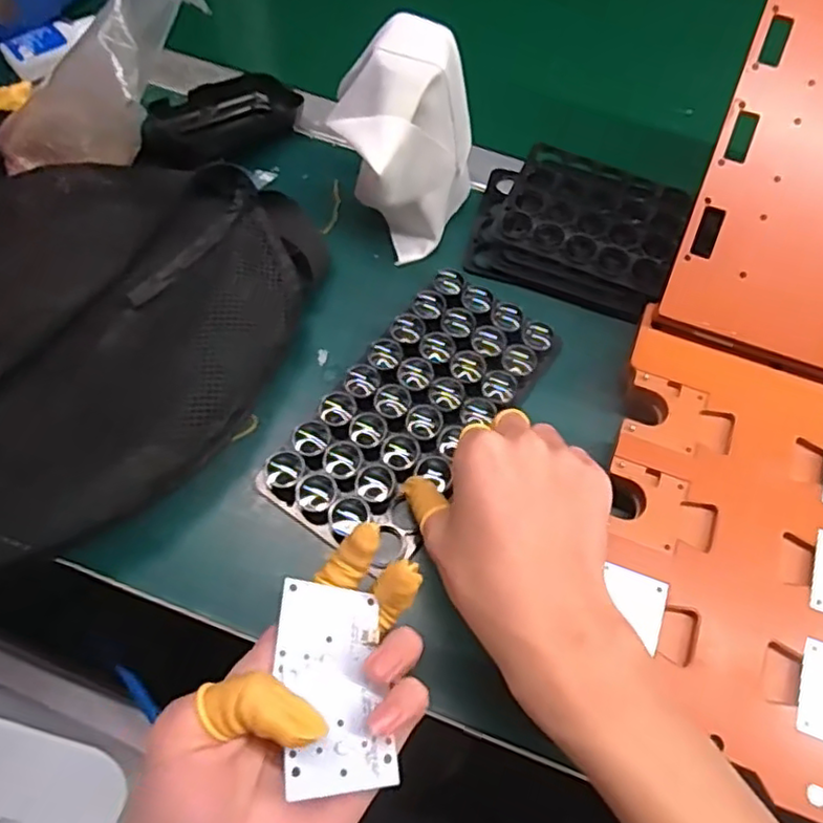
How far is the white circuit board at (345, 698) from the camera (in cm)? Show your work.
Endpoints: (321, 584), (343, 794)
Physical size ≈ 8.6 cm
Size in pixels = √((343 - 321)² + (794 - 584)²) = 211 px
Focal length ≈ 670 px
Depth = focal length × physical size / size in pixels = 670 × 8.6 / 211 = 27.3 cm
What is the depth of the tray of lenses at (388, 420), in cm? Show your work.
Endpoints: (492, 294), (318, 538)
Physical size ≈ 18.4 cm
Size in pixels = √((492 - 318)² + (538 - 294)²) = 300 px
Depth = focal length × physical size / size in pixels = 670 × 18.4 / 300 = 41.1 cm
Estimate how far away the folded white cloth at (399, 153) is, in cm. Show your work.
Endpoints: (388, 18), (425, 258)
Physical size ≈ 15.9 cm
Size in pixels = √((425 - 388)² + (258 - 18)²) = 243 px
Depth = focal length × physical size / size in pixels = 670 × 15.9 / 243 = 43.8 cm
